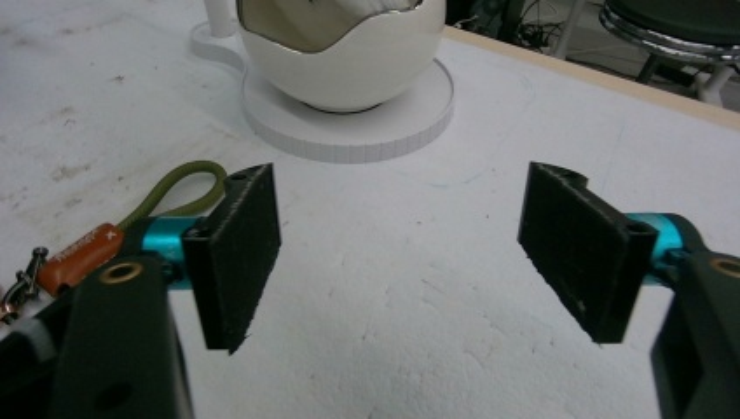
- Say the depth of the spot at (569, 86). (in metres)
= 0.331
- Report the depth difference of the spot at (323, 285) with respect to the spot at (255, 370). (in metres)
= 0.029
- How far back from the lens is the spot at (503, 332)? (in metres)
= 0.177
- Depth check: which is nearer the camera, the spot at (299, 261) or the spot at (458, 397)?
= spot at (458, 397)
